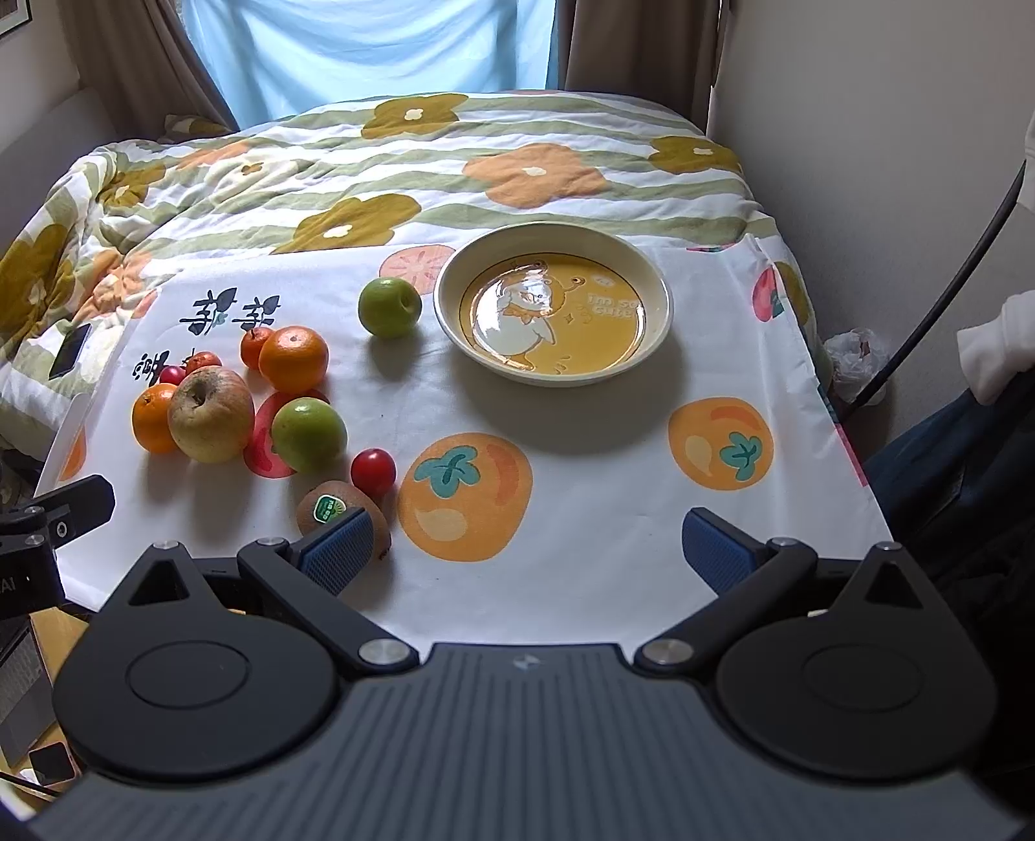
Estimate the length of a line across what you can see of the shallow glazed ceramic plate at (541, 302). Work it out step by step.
Real size: about 19.8 cm
Edges: (434, 304), (671, 304)
Apparent size = 671 - 434 = 237 px
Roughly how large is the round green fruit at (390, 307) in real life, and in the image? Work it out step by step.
Real size: about 5.1 cm
Edges: (390, 277), (390, 338)
Apparent size = 338 - 277 = 61 px
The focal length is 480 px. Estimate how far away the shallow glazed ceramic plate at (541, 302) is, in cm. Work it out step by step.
Depth = focal length * real size / apparent size = 480 * 19.8 / 237 = 40.1 cm
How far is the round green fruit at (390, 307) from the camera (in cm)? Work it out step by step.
Depth = focal length * real size / apparent size = 480 * 5.1 / 61 = 40.1 cm
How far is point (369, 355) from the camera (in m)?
0.397
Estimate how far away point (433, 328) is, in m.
0.414
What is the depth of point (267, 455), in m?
0.337
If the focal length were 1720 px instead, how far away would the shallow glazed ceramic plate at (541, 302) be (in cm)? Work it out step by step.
Depth = focal length * real size / apparent size = 1720 * 19.8 / 237 = 143.7 cm
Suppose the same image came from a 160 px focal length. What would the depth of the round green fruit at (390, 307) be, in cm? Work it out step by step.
Depth = focal length * real size / apparent size = 160 * 5.1 / 61 = 13.4 cm
